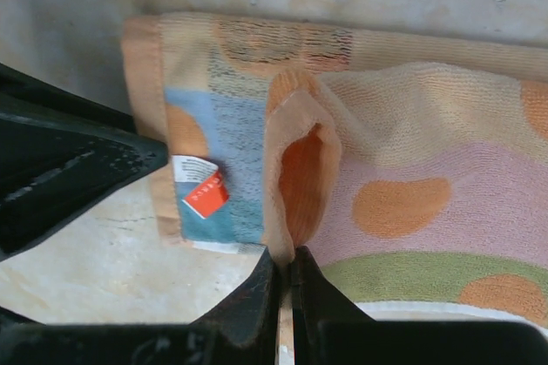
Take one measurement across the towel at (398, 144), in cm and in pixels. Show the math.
Physical span ≈ 13.4 cm
Endpoints: (381, 309), (410, 35)
Span in the image = √((410 - 381)² + (309 - 35)²) = 276 px
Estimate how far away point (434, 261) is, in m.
0.188
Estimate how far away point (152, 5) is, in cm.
17.0
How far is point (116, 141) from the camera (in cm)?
16.0
